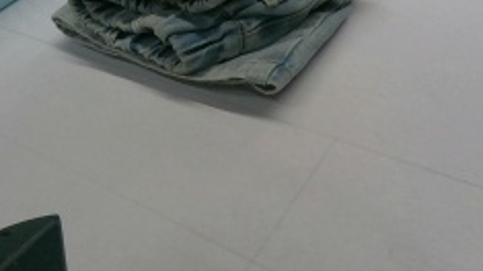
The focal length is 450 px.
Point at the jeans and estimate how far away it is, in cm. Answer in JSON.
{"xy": [214, 19], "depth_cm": 27.7}
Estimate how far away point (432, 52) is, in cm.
29.5
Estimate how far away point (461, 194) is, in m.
0.23
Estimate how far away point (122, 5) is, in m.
0.31
